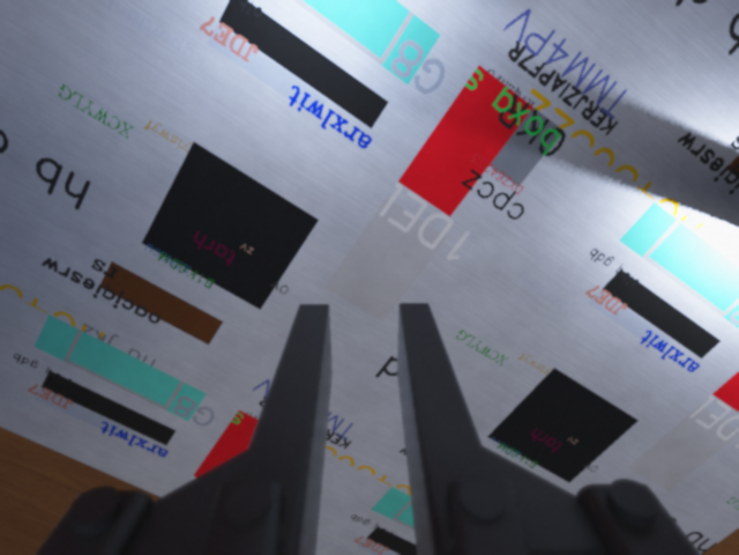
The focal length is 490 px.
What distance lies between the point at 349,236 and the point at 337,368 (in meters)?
0.138

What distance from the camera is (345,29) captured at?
14.33 inches

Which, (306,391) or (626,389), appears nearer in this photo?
(306,391)

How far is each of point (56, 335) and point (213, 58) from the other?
0.302 m

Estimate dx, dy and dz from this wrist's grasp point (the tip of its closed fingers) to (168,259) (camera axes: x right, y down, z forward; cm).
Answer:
(-17.9, -2.8, 34.0)

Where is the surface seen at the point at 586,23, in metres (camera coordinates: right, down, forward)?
(0.161, -0.188, 0.363)

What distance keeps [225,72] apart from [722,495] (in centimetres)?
67.6

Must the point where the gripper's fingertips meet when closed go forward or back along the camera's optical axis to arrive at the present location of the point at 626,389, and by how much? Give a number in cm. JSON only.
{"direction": "forward", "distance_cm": 39.9}

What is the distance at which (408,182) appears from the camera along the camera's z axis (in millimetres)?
410

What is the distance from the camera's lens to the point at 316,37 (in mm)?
366

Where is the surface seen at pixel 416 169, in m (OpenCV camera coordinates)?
(0.039, -0.090, 0.406)

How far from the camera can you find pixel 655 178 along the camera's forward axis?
1.345 feet

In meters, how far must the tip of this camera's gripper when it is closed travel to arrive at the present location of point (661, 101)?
0.399

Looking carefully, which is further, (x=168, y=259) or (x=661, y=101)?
(x=168, y=259)

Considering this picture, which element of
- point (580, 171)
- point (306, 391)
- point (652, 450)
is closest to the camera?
point (306, 391)

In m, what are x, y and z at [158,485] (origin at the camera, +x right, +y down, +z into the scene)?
(-0.235, 0.231, 0.545)

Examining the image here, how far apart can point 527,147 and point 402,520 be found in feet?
1.423

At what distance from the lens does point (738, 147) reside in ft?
1.312

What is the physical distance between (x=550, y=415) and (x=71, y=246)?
0.488 m

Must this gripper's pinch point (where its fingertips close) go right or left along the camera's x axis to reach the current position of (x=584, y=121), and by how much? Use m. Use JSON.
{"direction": "right", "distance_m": 0.173}

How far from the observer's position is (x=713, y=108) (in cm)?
38.8

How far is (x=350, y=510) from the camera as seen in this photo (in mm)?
562

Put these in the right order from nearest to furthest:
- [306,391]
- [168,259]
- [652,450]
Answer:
[306,391] < [168,259] < [652,450]

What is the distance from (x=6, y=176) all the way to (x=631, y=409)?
621 mm

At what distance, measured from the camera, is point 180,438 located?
519 millimetres

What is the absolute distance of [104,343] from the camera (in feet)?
1.547
